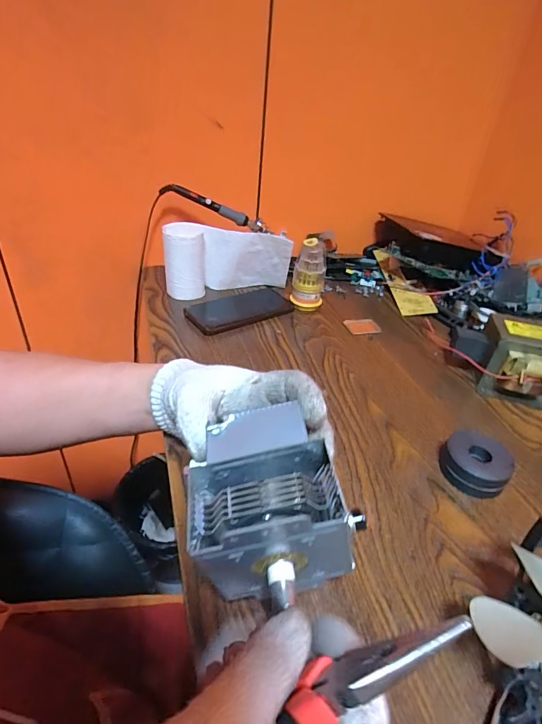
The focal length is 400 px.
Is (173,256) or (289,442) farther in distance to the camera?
(173,256)

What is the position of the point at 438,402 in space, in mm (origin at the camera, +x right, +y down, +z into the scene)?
(207, 50, 493)

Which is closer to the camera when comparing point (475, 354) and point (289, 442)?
point (289, 442)

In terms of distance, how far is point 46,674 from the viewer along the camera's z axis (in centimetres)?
33.7

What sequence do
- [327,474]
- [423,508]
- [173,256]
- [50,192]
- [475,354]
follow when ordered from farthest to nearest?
[50,192] > [173,256] > [475,354] > [423,508] > [327,474]

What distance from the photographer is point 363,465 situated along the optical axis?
39.9 centimetres

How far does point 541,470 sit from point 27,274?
838mm

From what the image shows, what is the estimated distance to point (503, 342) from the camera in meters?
0.474

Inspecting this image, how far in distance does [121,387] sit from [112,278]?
1.561ft

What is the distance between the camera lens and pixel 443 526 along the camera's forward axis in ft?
1.155

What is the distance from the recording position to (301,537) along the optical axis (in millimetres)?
228

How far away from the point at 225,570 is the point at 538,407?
419 millimetres

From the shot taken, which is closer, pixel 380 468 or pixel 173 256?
pixel 380 468

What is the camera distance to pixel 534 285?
671 millimetres

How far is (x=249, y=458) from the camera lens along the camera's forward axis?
10.50 inches

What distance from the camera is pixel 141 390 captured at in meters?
0.379

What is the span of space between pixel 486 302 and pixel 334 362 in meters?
0.297

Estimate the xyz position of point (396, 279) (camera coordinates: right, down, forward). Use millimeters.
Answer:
(223, -147, 707)

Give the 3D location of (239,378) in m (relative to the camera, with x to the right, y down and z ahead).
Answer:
(-0.026, 0.014, 0.336)

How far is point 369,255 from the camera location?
0.810 m

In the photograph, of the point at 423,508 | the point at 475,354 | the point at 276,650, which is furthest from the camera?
the point at 475,354

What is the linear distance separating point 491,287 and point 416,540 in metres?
0.481

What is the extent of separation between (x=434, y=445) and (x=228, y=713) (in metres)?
0.336
